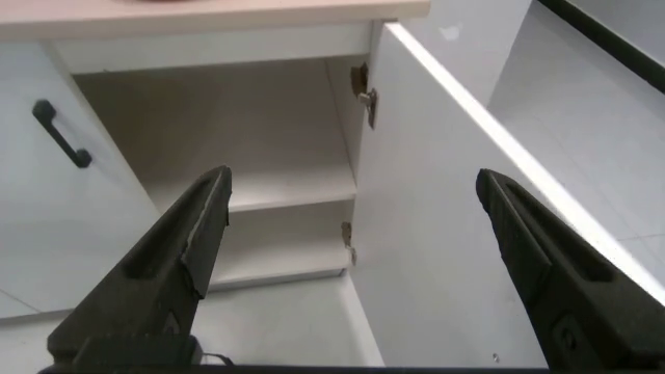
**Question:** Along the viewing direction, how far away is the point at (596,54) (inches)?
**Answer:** 68.7 in.

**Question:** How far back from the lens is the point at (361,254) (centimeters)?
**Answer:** 75.3 cm.

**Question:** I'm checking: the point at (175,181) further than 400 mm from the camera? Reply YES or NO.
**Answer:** YES.

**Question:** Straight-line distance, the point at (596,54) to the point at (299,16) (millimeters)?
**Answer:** 2031 mm.

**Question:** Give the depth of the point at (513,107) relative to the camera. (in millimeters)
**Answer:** 1517 mm.

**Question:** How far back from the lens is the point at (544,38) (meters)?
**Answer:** 1.837 m.

